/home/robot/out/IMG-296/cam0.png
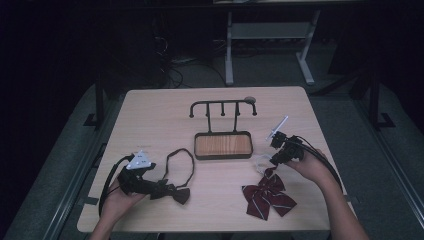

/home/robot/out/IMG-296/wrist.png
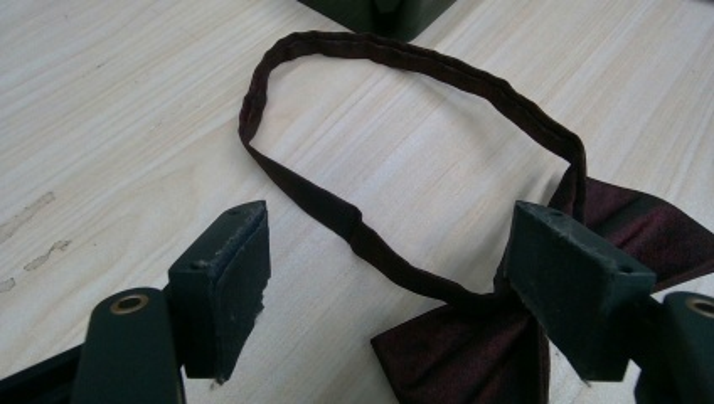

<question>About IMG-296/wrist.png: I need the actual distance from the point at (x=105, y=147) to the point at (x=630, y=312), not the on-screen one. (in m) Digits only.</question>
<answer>0.204</answer>
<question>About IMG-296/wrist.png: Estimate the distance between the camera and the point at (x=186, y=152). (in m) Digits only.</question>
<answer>0.170</answer>
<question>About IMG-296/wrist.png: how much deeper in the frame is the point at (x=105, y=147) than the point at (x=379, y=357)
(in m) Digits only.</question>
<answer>0.046</answer>
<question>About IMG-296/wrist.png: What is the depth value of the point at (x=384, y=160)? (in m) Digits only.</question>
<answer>0.166</answer>
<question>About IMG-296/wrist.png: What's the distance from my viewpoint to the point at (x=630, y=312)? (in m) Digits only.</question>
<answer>0.065</answer>
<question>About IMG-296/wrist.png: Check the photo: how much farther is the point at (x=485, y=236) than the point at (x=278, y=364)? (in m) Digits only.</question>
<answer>0.021</answer>
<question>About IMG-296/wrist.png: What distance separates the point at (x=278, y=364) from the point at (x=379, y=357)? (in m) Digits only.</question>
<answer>0.036</answer>
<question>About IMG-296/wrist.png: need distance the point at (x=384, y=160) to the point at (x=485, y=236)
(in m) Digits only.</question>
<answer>0.054</answer>
